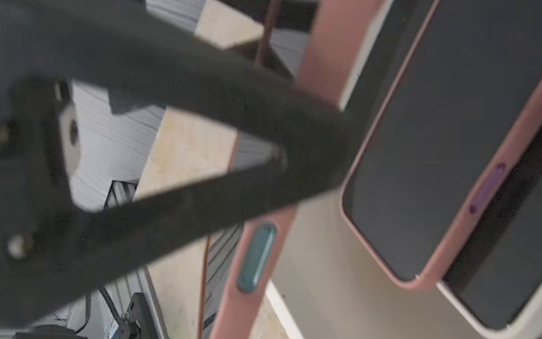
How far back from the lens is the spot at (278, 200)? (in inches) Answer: Approx. 3.8 inches.
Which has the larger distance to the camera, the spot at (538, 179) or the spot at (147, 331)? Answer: The spot at (147, 331).
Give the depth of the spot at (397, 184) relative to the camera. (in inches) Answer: Approx. 8.0 inches.
